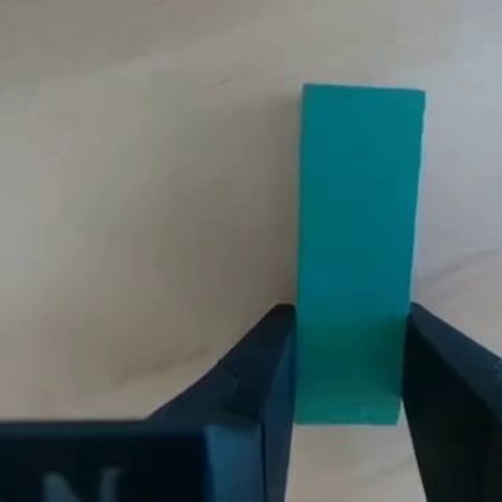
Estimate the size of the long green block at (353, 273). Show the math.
Physical size ≈ 6.7 cm
Edges: (345, 422), (364, 88)
Size in the image = √((364 − 345)² + (422 − 88)²) = 335 px
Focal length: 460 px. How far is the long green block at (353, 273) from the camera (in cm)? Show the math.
Distance from the camera = focal length × physical size / size in the image = 460 × 6.7 / 335 = 9.2 cm
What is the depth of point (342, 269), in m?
0.09
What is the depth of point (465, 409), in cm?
6.9
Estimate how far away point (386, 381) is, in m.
0.09
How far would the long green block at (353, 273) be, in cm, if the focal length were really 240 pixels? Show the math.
Distance from the camera = focal length × physical size / size in the image = 240 × 6.7 / 335 = 4.8 cm
